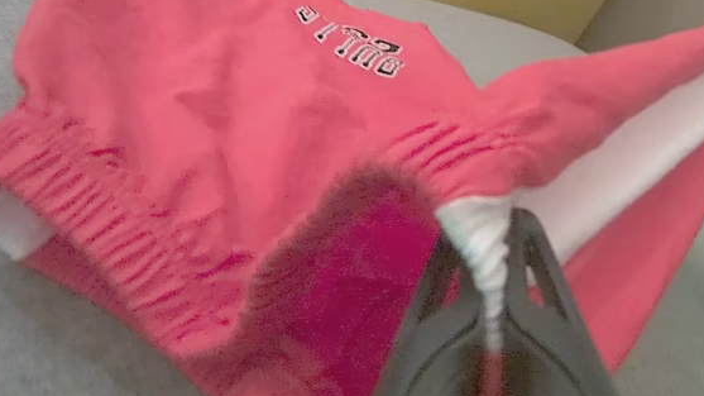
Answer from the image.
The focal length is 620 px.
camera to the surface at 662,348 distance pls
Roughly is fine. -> 28 cm
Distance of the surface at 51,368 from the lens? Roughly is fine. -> 16 cm
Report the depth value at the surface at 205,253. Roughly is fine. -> 17 cm
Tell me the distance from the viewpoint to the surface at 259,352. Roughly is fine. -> 16 cm
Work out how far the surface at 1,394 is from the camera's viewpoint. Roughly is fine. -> 16 cm
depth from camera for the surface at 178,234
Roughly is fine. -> 18 cm
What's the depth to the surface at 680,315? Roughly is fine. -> 31 cm
